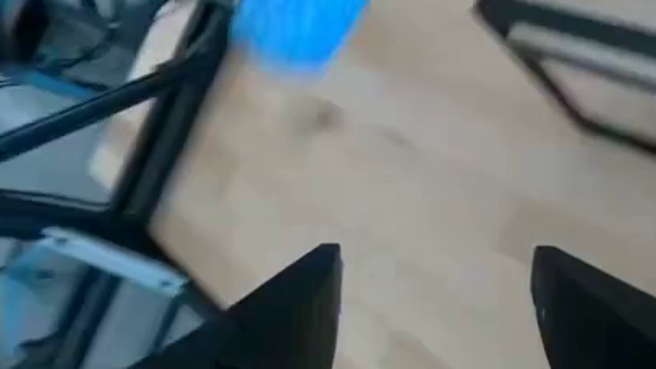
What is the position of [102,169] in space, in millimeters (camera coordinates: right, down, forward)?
(-299, -21, 749)

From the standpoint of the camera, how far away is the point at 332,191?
0.493 m

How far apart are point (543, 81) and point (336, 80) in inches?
10.24

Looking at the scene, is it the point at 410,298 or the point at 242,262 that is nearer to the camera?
the point at 410,298

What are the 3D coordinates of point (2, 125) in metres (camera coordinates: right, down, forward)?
(-1.027, -0.189, 1.809)

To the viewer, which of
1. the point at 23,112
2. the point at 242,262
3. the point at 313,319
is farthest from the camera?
the point at 23,112

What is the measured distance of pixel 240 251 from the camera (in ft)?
1.838

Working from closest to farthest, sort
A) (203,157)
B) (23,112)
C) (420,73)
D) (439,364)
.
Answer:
(439,364)
(420,73)
(203,157)
(23,112)

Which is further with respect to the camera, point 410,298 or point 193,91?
point 193,91

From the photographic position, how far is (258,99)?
59.0 centimetres

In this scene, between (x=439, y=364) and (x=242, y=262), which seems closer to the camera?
(x=439, y=364)

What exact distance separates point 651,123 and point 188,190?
49.2 cm

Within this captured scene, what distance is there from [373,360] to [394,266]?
78mm

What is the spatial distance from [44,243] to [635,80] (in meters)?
0.591

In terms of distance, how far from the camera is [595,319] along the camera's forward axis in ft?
0.246

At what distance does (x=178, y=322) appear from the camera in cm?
59.8

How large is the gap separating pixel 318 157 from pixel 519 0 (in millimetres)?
321

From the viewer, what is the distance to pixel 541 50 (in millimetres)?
235

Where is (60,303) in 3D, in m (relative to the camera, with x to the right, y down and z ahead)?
(-0.346, 0.156, 0.736)

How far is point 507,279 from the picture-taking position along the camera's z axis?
1.205 ft

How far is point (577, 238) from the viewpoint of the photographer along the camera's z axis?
1.119 ft

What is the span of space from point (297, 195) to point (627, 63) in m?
0.357

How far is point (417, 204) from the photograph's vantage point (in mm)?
431
